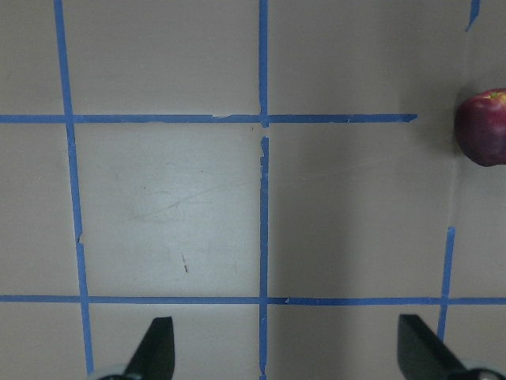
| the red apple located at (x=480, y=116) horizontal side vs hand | right |
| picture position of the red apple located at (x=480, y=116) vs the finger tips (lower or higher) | higher |
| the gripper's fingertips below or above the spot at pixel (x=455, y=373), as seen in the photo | above |
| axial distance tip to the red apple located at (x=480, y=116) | 10 inches |
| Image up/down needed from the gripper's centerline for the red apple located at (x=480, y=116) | up |
